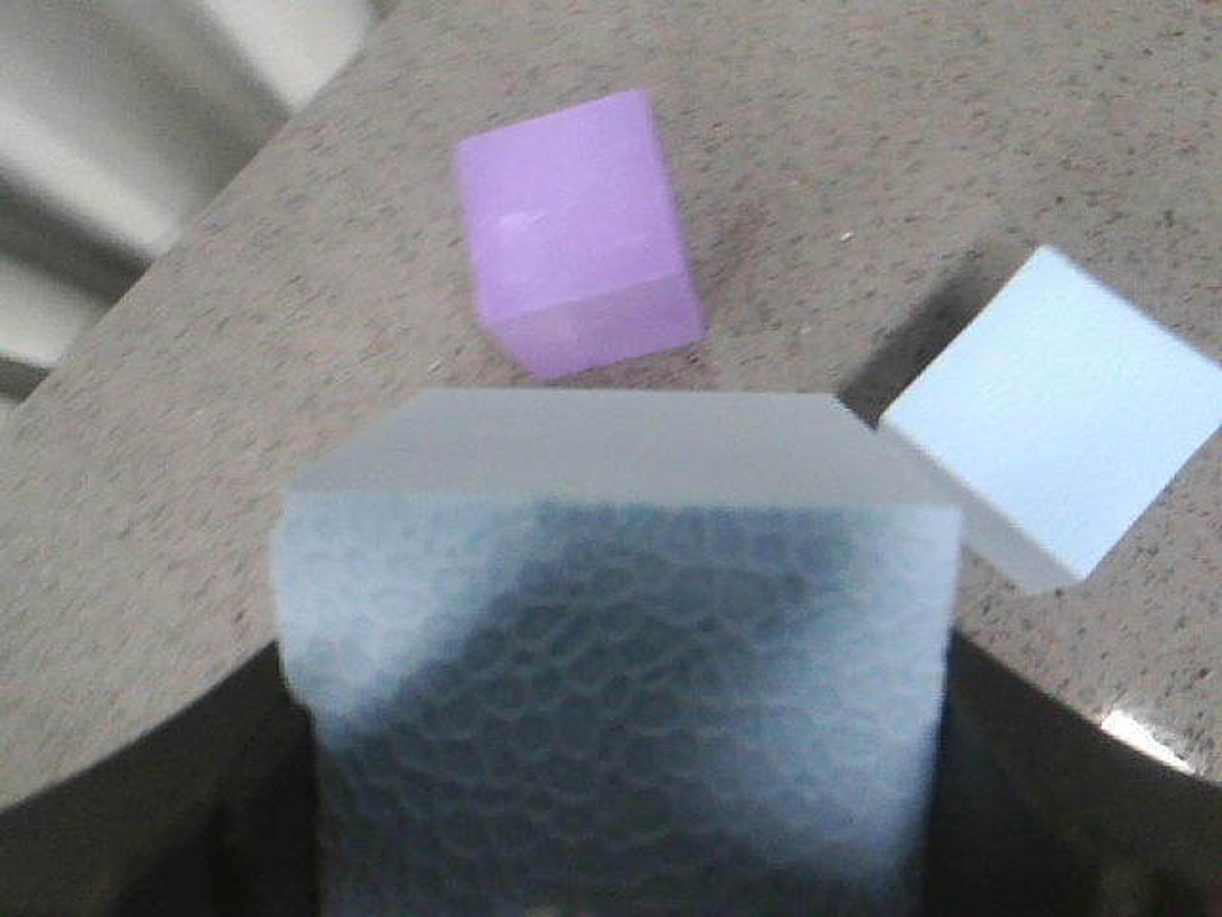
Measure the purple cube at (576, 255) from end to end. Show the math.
True size ~ 7.9 cm
Edges: (542, 116), (604, 363)
Size in pixels = sqrt((604 - 542)**2 + (363 - 116)**2) = 255 px
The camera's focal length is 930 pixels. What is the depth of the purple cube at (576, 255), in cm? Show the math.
Depth = focal length * true size / size in pixels = 930 * 7.9 / 255 = 28.8 cm
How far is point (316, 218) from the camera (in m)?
0.354
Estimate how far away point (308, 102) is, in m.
0.370
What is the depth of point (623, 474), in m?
0.085
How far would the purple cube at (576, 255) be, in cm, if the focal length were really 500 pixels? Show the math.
Depth = focal length * true size / size in pixels = 500 * 7.9 / 255 = 15.5 cm
